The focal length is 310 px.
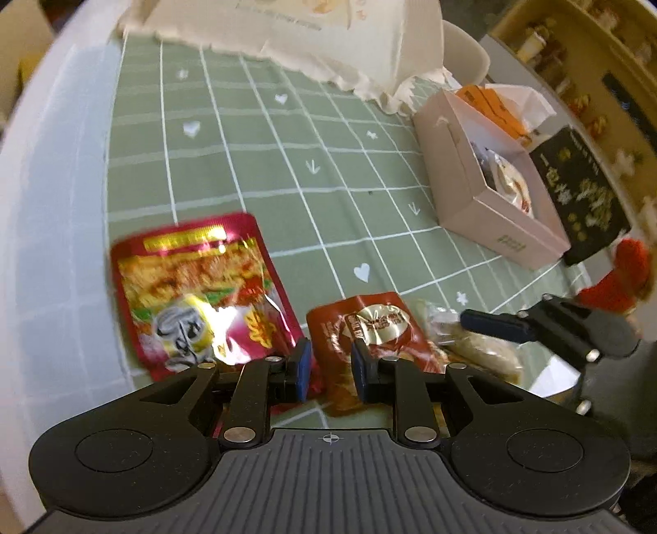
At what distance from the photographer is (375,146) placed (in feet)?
1.023

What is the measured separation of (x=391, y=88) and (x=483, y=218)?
0.230 metres

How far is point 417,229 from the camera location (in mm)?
279

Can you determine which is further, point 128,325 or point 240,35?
point 240,35

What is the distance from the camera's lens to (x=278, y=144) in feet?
0.812

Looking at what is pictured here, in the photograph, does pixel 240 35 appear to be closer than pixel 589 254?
Yes

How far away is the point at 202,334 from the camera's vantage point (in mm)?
143

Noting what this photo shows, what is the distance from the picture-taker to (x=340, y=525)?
3.7 centimetres

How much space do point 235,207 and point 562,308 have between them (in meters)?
0.241

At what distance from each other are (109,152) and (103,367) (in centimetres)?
15.8

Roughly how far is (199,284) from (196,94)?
0.199 meters

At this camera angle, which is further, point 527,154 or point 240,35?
point 527,154

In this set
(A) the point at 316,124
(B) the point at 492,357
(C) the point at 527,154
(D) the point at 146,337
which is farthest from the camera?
(C) the point at 527,154

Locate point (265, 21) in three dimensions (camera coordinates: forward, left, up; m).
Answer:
(0.288, 0.081, 0.319)

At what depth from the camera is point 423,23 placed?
0.488 m

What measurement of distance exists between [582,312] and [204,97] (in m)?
0.362

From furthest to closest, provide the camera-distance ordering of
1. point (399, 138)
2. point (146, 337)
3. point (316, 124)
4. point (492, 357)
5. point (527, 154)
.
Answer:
point (527, 154) → point (399, 138) → point (316, 124) → point (492, 357) → point (146, 337)

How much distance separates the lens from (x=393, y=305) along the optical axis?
21.0cm

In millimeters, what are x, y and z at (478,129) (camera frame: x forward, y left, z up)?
(384, -223, 213)

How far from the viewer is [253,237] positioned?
19.6cm

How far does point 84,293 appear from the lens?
0.136 m

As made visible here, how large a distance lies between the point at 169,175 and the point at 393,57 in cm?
33.8

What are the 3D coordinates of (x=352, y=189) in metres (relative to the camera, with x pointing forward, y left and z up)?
(0.263, -0.021, 0.073)
